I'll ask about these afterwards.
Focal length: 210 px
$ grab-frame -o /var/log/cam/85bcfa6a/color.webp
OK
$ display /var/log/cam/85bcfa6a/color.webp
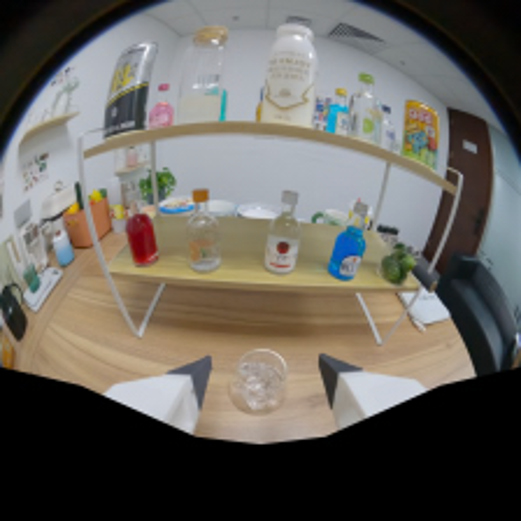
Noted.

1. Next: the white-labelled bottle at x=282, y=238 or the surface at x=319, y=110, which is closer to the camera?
the white-labelled bottle at x=282, y=238
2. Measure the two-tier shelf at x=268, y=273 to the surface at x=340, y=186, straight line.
~6.7 ft
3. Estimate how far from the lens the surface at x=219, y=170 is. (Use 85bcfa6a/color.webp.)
~6.1 ft
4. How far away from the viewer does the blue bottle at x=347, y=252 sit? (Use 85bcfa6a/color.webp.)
~0.7 ft
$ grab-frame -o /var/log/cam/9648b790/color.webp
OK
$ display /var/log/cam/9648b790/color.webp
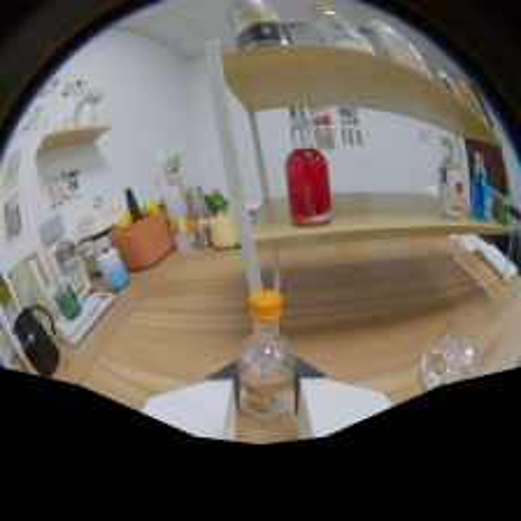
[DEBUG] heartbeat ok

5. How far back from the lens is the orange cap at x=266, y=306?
~0.3 ft
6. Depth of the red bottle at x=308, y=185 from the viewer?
~0.5 ft
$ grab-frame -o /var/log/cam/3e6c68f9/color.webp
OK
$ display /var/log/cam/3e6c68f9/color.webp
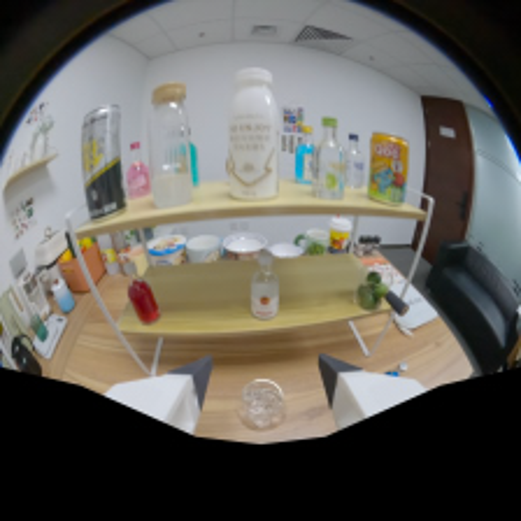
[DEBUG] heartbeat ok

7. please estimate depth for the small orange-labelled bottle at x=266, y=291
~0.9 ft
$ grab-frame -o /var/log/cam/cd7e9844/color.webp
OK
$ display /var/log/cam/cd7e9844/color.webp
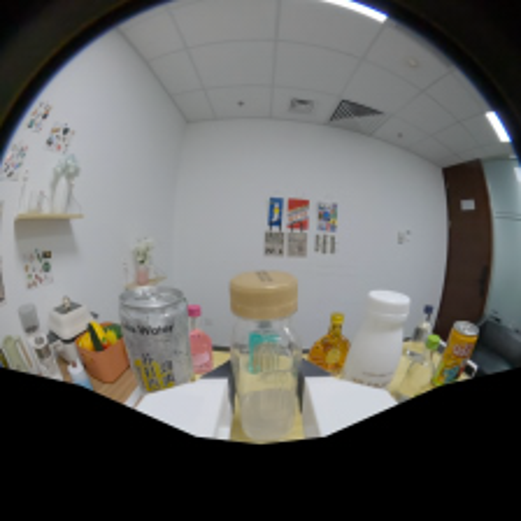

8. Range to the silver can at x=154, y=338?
~0.4 ft
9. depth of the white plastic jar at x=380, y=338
~0.4 ft
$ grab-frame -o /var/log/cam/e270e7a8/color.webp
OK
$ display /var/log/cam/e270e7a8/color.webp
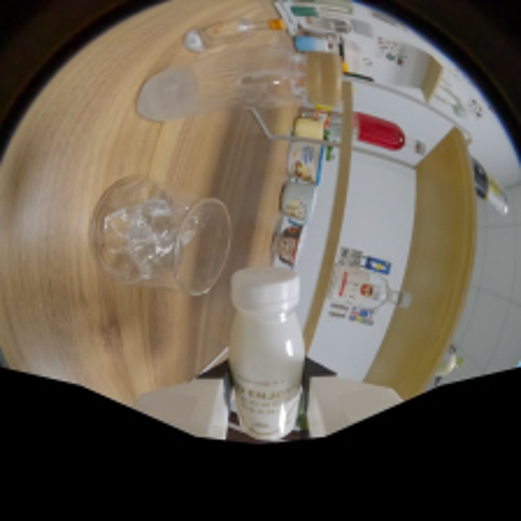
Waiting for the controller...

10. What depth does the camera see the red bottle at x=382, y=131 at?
~0.5 ft
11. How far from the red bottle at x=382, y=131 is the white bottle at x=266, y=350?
~0.8 ft
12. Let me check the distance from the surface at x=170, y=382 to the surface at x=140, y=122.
~1.0 ft
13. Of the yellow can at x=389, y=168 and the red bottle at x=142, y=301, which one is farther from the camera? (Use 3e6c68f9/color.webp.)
the red bottle
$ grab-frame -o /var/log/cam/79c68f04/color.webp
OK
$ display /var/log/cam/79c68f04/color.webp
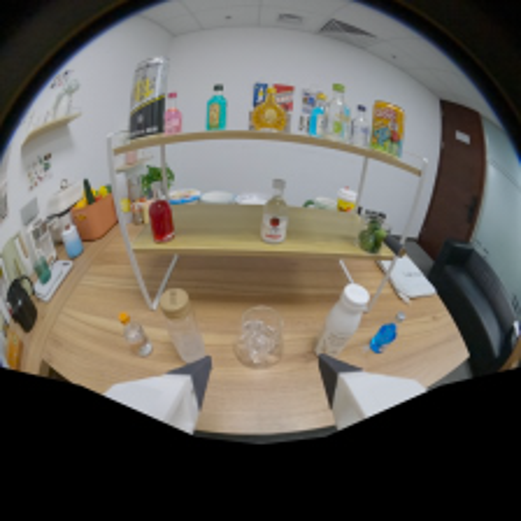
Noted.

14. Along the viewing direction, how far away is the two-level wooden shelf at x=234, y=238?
~1.1 ft
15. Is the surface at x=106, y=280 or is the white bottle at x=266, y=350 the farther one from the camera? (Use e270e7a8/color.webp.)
the surface at x=106, y=280
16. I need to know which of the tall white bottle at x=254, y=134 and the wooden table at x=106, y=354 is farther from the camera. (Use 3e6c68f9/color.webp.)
the wooden table
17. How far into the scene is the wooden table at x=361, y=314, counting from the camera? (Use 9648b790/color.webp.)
~0.9 ft
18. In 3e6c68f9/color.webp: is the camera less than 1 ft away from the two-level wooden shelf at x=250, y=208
yes
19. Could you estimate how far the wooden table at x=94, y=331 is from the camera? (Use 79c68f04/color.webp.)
~1.0 ft
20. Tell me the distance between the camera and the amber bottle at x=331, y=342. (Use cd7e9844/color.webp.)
~0.8 ft
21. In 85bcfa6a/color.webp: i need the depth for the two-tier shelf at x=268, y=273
~0.8 ft
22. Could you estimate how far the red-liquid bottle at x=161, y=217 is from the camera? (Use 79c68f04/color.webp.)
~0.9 ft
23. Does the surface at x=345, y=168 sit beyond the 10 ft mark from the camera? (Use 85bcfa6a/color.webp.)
no
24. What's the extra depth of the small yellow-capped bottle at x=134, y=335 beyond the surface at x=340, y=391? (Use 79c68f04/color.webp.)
~0.6 ft
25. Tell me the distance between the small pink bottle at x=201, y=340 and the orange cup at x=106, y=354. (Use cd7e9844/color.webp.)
~1.7 ft
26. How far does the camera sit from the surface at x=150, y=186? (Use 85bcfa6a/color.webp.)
~3.9 ft
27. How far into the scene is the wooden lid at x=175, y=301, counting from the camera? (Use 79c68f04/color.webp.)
~0.8 ft
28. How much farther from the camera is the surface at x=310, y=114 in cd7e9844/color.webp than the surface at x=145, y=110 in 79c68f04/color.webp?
4.8 ft
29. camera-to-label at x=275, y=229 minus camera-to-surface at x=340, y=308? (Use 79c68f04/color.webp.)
~0.2 ft
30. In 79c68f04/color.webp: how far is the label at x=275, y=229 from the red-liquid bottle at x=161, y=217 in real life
~0.6 ft
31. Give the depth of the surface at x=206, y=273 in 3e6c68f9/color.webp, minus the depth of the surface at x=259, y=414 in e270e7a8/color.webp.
1.0 ft
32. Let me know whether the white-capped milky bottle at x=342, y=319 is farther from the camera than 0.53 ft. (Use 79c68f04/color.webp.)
yes
